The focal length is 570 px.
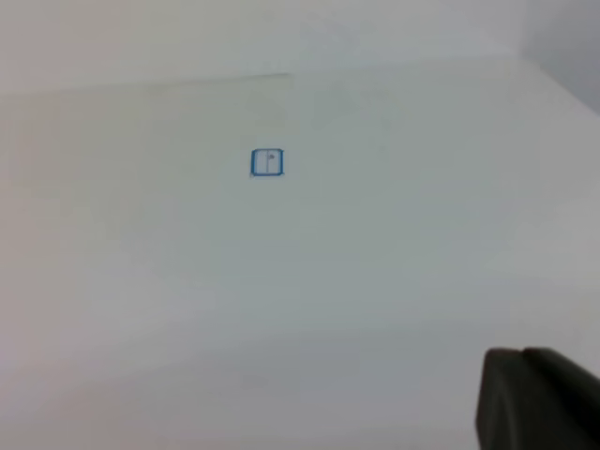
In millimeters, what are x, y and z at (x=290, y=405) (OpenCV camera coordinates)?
(0, 77, 270)

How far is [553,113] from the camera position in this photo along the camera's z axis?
473 millimetres

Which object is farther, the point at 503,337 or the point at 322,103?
the point at 322,103

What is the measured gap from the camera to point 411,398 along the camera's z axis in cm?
27.4

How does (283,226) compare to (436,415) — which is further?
(283,226)

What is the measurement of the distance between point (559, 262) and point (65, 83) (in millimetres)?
428

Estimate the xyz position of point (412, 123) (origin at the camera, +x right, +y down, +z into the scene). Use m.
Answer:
(0.099, -0.096, 0.464)

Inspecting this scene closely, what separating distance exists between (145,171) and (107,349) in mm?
161

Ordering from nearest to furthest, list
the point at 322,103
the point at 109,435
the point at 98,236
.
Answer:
the point at 109,435 → the point at 98,236 → the point at 322,103

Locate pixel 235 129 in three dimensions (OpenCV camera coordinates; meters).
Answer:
(-0.043, -0.090, 0.459)

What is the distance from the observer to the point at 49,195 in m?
0.39

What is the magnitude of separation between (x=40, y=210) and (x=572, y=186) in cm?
36.0

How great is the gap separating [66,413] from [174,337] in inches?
2.45

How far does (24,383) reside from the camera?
0.28 m

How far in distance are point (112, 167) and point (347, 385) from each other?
0.796 feet

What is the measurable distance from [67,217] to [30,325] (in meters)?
0.09

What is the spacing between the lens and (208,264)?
13.44 inches

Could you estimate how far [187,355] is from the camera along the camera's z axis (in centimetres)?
29.2

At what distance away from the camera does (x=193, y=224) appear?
369 mm

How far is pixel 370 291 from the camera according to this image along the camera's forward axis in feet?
1.07

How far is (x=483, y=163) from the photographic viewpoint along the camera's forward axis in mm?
419

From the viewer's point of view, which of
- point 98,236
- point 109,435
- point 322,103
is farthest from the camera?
point 322,103
